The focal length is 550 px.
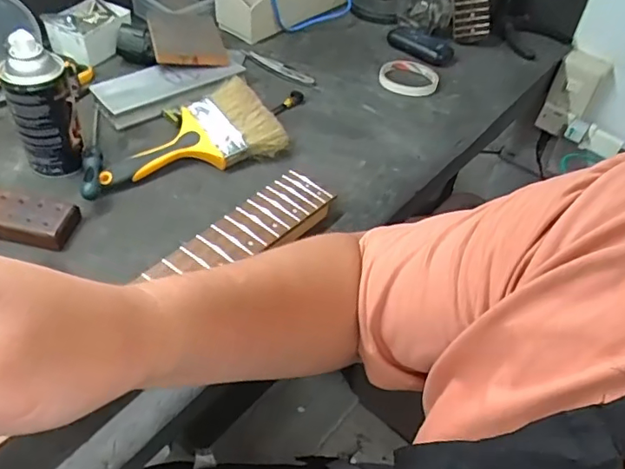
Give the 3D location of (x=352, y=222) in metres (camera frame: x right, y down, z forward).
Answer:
(0.046, -0.013, 0.628)

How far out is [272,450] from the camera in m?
1.17

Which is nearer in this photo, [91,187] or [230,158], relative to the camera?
[91,187]

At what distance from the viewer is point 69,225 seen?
0.58 m

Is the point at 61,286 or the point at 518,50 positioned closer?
the point at 61,286

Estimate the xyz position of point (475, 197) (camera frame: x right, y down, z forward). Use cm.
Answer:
(36.1, -8.2, 122.7)

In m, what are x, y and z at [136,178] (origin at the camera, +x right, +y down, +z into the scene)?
(-0.202, -0.064, 0.635)

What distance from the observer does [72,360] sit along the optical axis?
0.20 m

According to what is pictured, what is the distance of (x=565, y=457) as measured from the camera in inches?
9.66

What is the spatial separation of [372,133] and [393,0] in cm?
33.3

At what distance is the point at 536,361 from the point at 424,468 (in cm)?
9.2

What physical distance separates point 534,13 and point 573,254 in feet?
2.56

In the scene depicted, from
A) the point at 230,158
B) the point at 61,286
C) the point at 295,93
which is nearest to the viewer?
the point at 61,286

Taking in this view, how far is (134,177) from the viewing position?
24.97 inches

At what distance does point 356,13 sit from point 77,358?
879mm

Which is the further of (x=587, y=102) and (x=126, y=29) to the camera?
(x=587, y=102)

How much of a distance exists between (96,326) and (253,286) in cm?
12.6

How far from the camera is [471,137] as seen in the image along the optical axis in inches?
29.41

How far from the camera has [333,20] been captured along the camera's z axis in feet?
3.04

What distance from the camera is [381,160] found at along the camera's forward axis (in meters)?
0.70

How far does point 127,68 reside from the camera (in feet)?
2.64

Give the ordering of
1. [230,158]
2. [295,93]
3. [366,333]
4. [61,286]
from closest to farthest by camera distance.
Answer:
[61,286], [366,333], [230,158], [295,93]

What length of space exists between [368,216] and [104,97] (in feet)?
1.22
